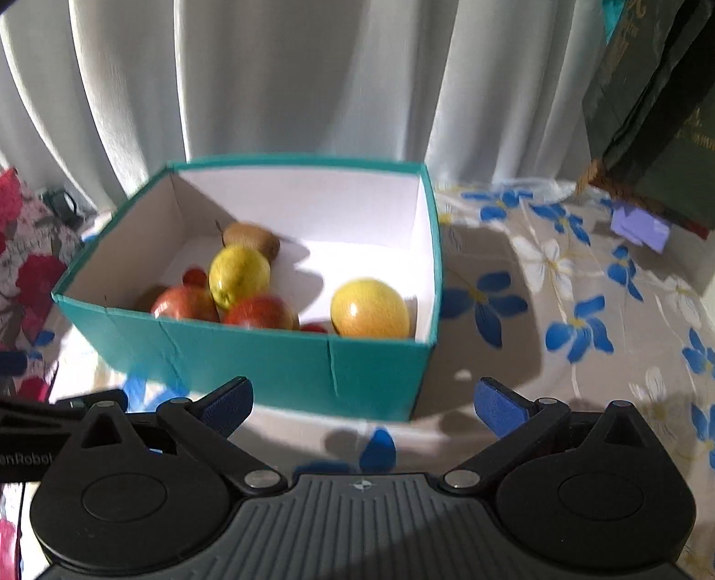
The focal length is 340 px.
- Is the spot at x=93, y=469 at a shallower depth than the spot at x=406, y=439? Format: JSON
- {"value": true}
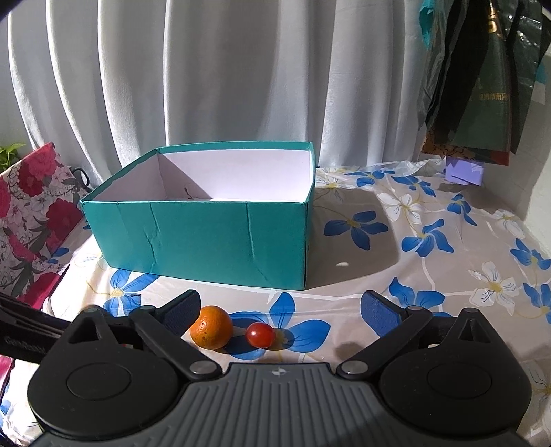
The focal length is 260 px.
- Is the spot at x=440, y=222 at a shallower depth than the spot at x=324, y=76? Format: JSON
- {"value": true}
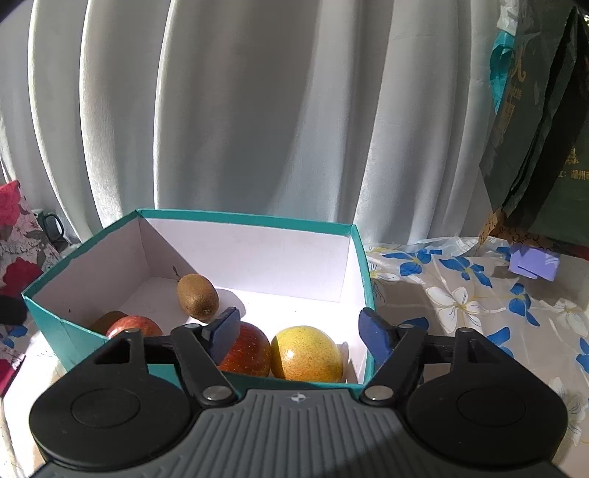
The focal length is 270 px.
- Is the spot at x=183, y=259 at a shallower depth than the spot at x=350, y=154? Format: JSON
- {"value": true}
